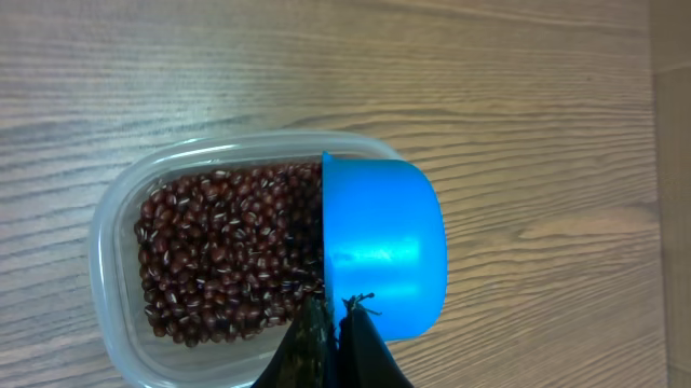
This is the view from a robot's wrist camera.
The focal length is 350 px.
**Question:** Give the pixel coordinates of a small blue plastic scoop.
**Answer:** (384,253)

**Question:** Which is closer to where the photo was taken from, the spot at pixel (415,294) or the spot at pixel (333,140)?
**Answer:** The spot at pixel (415,294).

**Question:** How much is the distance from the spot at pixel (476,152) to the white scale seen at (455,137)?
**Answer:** No white scale in view.

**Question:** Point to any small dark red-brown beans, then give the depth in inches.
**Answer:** (226,253), 6.8 inches

